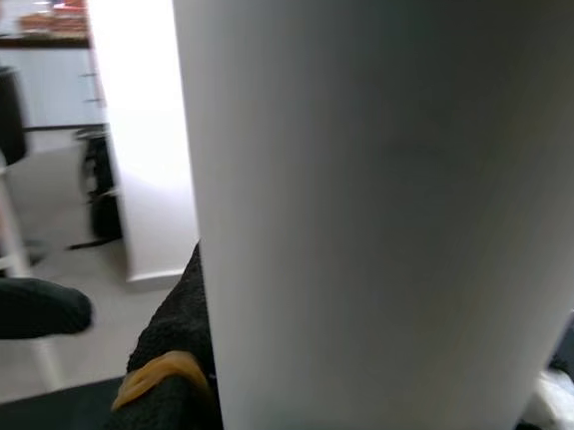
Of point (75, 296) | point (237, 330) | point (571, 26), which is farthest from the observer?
point (75, 296)

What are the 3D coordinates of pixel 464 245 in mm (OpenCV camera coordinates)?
(22, 4, 50)

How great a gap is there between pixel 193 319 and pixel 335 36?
0.053m

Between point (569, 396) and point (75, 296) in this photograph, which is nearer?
point (569, 396)

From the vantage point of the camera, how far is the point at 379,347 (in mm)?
58

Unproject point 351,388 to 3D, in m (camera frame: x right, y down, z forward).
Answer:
(0.010, 0.027, 0.062)

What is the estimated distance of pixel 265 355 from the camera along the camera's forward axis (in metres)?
0.064

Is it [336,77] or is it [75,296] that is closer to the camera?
[336,77]

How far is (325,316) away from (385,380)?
14 millimetres

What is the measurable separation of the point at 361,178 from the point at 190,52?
1.12 inches

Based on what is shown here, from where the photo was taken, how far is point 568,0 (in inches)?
1.67

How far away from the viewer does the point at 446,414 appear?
6.4 centimetres

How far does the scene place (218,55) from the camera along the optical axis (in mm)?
50

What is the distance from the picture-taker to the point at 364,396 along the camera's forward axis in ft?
0.206

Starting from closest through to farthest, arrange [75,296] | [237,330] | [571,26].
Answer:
[571,26], [237,330], [75,296]

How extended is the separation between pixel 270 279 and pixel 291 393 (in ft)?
0.071

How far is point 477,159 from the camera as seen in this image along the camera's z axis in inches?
1.83

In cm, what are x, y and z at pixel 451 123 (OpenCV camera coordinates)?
(1.8, -1.0, 4.5)

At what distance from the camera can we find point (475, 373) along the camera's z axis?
0.060 meters

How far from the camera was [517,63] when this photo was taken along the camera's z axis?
0.044m

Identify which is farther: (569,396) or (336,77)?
(569,396)

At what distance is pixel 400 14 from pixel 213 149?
0.093 ft
